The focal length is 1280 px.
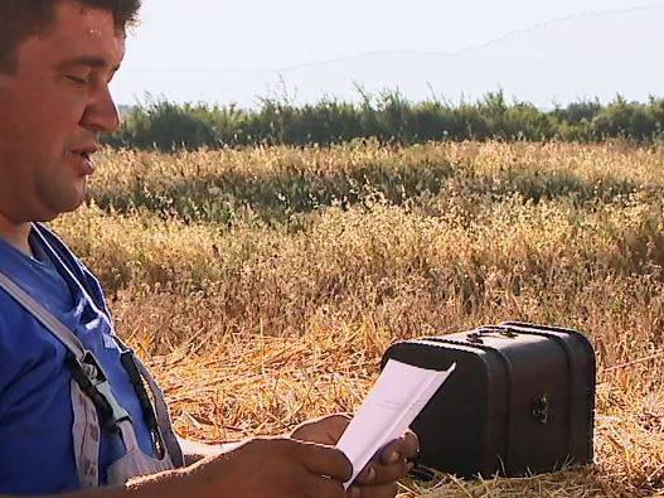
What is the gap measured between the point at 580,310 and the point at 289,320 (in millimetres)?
1647

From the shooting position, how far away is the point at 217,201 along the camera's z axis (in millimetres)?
13825

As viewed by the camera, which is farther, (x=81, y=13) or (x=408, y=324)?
(x=408, y=324)

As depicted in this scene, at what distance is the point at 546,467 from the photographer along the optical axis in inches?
121

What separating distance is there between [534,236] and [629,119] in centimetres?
1800

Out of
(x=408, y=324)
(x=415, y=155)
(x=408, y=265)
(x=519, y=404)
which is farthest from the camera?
(x=415, y=155)

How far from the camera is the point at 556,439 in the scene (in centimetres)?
307

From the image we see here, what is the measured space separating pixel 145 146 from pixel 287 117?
2.60 m

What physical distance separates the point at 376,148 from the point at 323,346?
1344cm

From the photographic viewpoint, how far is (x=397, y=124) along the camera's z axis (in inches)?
952

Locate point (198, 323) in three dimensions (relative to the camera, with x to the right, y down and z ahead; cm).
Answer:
(-63, 35, 614)

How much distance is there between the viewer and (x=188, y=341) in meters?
4.81

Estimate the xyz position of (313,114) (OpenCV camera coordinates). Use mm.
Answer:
(-329, -2462, 23794)

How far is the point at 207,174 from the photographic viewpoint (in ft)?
50.9

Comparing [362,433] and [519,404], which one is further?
[519,404]

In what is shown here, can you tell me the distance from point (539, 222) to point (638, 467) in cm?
672

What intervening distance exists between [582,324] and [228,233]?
179 inches

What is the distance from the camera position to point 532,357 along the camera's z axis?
2.98 meters

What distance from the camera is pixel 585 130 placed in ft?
81.0

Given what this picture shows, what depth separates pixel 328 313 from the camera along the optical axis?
6.22 m

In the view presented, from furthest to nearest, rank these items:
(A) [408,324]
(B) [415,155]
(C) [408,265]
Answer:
1. (B) [415,155]
2. (C) [408,265]
3. (A) [408,324]

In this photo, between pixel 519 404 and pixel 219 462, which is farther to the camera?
pixel 519 404

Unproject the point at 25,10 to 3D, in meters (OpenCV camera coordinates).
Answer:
(-0.48, -0.37, 2.10)
